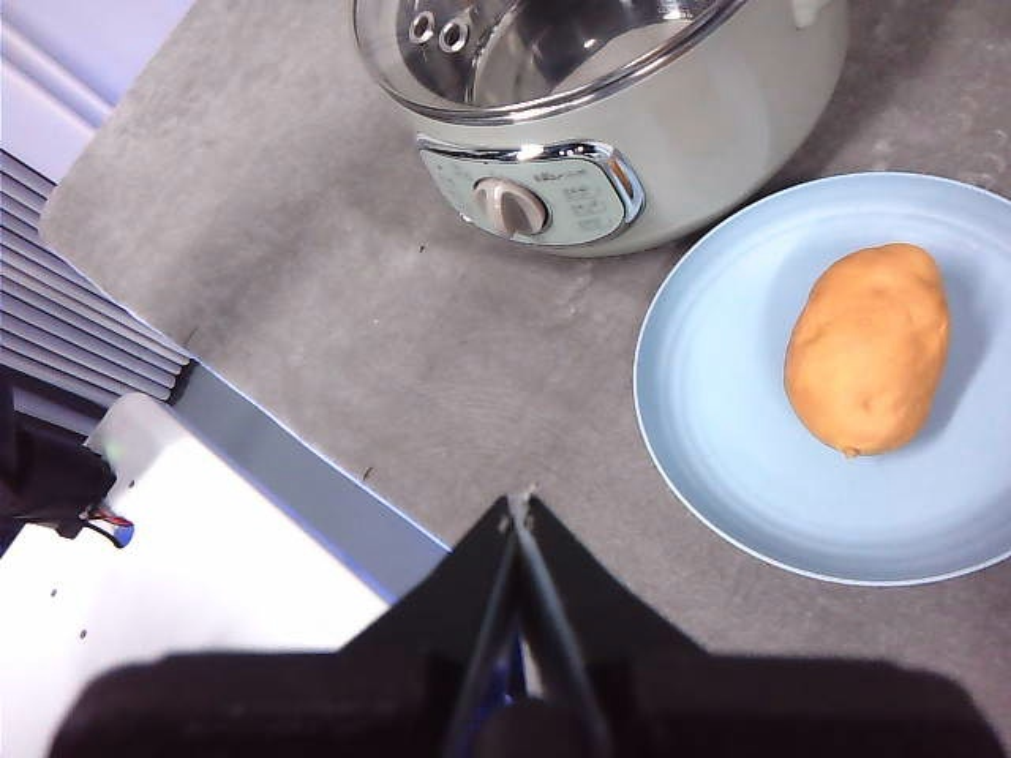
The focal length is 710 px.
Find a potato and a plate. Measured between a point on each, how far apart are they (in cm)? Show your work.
Potato: pixel (869, 346), depth ≈ 28.9 cm
Plate: pixel (711, 427), depth ≈ 36.0 cm
Offset in the image plane ≈ 5.8 cm
Depth offset = 36.0 - 28.9 = 7.1 cm
Straight-line distance = √(offset in the image plane² + depth offset²) = √(5.8² + 7.1²) = 9.2 cm
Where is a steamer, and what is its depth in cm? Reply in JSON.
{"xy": [743, 144], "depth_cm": 34.4}
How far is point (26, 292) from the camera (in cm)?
134.3
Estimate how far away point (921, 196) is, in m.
0.35
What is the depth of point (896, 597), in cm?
30.4
